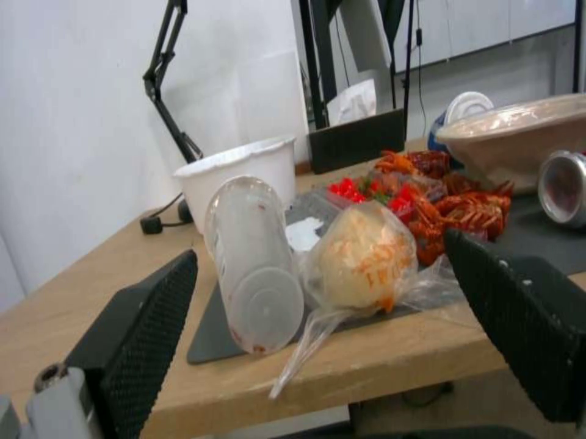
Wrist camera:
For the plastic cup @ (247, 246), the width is 6 cm.
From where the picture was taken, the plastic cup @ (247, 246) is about 23 cm away.
